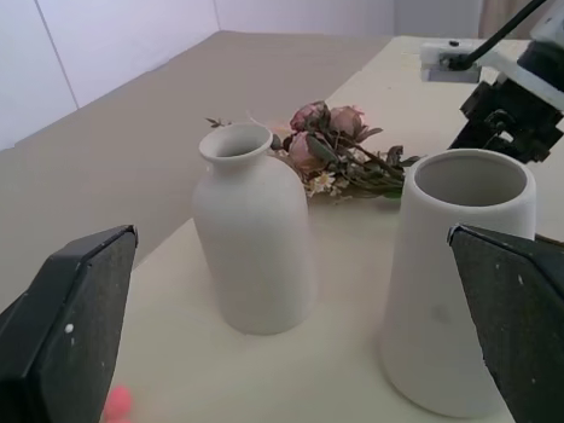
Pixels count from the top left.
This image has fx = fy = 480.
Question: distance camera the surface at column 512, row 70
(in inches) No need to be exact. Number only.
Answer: 14

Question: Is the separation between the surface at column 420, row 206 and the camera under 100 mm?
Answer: nope

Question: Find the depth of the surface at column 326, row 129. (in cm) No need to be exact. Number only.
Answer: 45

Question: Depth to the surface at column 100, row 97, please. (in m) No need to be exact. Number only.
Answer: 0.78

